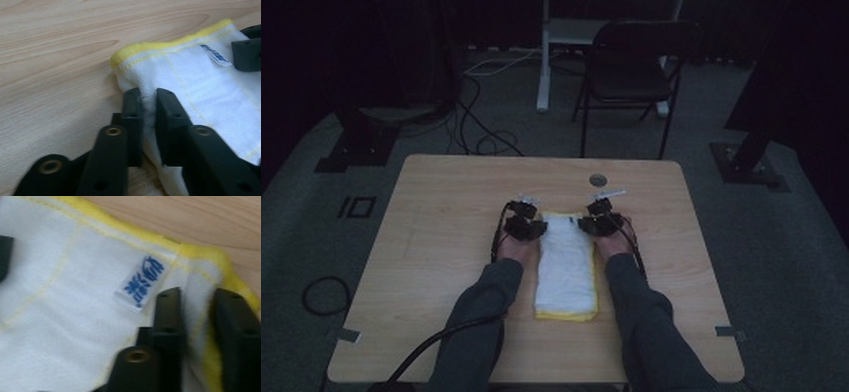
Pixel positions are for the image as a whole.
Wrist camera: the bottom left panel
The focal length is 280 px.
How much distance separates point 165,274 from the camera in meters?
0.10

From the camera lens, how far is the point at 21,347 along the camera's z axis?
0.11 metres

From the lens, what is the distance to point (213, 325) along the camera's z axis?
0.09 metres

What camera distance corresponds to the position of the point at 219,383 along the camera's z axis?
80 millimetres

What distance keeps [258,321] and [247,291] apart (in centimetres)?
4.3

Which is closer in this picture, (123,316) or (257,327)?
(257,327)

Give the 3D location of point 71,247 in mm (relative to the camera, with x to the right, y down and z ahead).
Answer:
(-23, -19, 119)

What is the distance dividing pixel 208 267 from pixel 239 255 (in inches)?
1.40

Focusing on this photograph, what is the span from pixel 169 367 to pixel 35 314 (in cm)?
6.2

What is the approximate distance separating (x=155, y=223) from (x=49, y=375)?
8.4 cm

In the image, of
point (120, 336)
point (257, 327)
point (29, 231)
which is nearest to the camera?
point (257, 327)

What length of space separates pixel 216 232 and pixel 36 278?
81 mm

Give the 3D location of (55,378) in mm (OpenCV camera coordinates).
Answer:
(-25, 29, 99)

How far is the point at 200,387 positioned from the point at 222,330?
1.8cm

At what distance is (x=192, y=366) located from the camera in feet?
0.28

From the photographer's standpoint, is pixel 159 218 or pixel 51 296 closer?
pixel 51 296

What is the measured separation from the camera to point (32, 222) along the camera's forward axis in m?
0.12

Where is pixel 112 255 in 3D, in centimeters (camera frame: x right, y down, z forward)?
(-0.7, -1.5, 11.2)

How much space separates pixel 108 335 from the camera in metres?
0.10

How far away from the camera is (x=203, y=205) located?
0.450ft

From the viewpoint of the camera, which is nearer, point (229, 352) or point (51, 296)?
point (229, 352)

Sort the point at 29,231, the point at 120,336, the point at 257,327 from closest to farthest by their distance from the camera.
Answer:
1. the point at 257,327
2. the point at 120,336
3. the point at 29,231

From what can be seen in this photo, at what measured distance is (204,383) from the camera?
8.1cm
